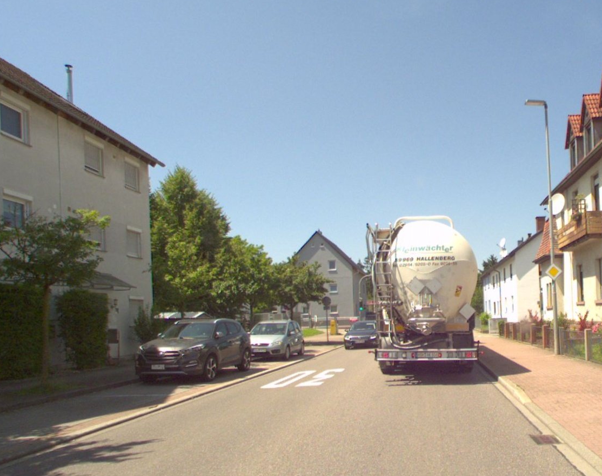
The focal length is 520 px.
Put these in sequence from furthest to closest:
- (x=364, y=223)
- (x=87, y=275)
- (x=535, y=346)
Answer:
(x=535, y=346), (x=87, y=275), (x=364, y=223)

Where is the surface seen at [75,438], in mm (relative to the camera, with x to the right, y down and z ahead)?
(-3153, 2910, 8214)

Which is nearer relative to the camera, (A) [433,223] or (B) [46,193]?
(A) [433,223]

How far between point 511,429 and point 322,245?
63.5m

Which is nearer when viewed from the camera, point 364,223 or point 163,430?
point 163,430

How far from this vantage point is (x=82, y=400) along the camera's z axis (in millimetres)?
11967

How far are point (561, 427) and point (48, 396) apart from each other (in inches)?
408

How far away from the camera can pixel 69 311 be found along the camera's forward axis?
17.7 m

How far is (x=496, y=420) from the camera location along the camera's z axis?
6.91 metres

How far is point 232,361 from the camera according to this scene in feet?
51.8

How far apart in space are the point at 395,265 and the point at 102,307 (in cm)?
1078

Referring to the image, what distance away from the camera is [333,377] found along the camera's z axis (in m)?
13.8

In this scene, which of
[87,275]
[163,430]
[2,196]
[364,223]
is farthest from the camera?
[2,196]

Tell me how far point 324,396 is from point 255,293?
15.9m

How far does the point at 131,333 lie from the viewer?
22.5 m

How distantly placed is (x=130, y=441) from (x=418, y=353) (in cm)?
608

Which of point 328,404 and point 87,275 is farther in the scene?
point 87,275

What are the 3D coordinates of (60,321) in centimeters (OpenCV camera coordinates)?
(-696, 262, 1769)

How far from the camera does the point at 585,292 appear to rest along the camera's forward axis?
21.2 meters

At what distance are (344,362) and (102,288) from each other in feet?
30.1

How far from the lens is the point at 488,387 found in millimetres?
10243

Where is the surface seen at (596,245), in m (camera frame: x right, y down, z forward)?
(12.21, 0.14, 19.75)

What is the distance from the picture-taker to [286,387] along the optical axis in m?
12.5
